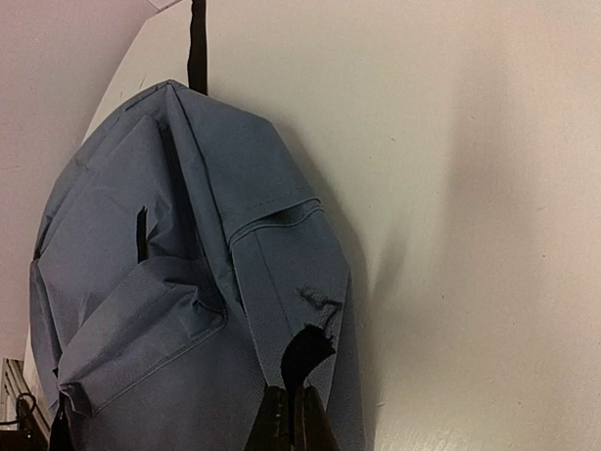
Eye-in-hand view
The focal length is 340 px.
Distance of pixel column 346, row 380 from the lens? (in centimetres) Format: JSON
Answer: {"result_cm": 15.7}
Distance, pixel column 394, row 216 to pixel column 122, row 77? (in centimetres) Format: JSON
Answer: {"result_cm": 52.5}
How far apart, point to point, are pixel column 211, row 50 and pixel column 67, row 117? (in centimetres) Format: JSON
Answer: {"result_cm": 33.2}
